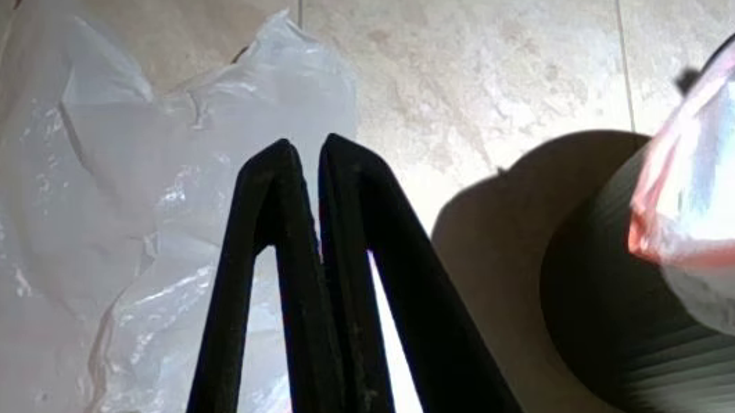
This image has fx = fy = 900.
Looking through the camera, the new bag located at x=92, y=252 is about 21 inches away.
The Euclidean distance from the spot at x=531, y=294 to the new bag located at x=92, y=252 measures 16 inches.
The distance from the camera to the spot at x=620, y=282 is 25 inches.
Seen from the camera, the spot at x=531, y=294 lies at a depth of 31 inches.
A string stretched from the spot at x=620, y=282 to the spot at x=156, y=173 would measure 13 inches.
